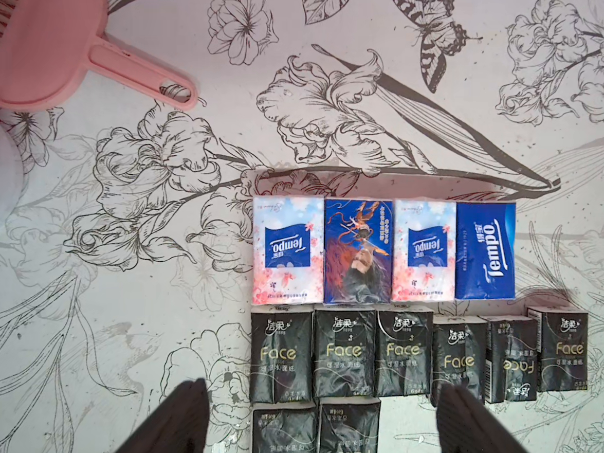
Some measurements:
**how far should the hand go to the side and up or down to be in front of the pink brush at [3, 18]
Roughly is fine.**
Left 227 millimeters and up 89 millimeters

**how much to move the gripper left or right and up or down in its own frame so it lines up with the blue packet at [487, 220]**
Right 125 millimeters and down 44 millimeters

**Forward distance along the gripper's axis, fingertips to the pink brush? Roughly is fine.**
Approximately 211 millimeters

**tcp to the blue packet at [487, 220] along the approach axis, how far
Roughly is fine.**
Approximately 176 millimeters

